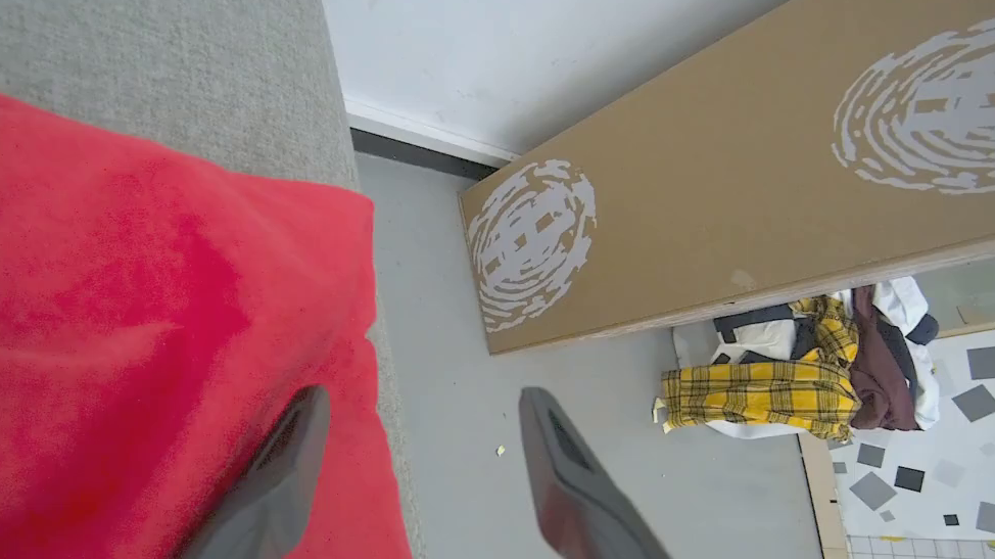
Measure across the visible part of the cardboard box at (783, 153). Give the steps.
Real span ≈ 25.3 cm
Endpoints: (754, 22), (815, 293)
Span in pixels = √((815 - 754)² + (293 - 22)²) = 278 px
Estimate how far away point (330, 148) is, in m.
0.197
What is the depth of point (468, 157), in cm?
70.6
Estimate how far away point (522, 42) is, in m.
0.495
